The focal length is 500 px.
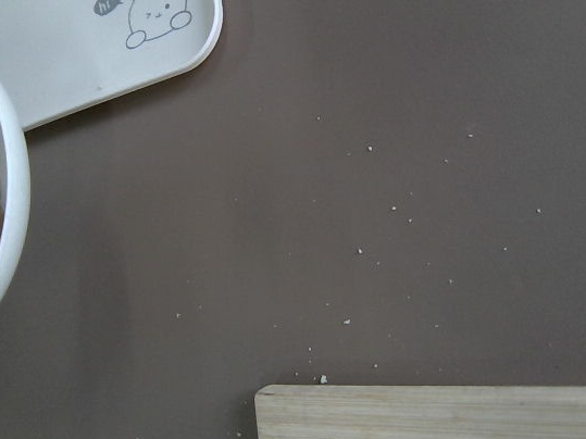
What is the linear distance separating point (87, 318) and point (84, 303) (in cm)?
1.2

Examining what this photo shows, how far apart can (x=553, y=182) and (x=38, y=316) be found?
378 millimetres

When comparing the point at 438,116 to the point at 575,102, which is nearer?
the point at 575,102

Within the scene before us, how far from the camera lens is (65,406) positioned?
0.384 meters

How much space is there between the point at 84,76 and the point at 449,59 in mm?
274

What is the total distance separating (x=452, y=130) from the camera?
264mm

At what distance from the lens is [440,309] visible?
26.4 centimetres

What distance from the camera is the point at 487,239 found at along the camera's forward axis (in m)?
0.255

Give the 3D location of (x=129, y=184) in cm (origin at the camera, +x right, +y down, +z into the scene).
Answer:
(-11.8, -2.6, 36.5)

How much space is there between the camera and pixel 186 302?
0.338 metres

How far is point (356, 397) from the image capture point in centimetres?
26.5

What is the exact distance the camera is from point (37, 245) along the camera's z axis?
1.337 ft

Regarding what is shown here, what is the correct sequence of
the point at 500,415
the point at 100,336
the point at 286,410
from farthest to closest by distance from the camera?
the point at 100,336
the point at 286,410
the point at 500,415

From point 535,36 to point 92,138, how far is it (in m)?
0.307

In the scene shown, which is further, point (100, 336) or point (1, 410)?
point (1, 410)

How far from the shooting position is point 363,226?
0.285 meters

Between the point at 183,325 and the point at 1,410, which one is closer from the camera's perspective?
the point at 183,325

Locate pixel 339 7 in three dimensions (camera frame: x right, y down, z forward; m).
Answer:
(0.028, -0.127, 0.296)

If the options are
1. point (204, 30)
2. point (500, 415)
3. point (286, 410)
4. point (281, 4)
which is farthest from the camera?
point (204, 30)

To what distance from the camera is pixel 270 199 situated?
12.31 inches

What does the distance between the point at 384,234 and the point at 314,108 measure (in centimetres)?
8.7

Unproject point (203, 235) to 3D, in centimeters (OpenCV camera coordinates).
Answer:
(-5.9, 1.0, 33.4)

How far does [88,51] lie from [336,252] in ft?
0.835
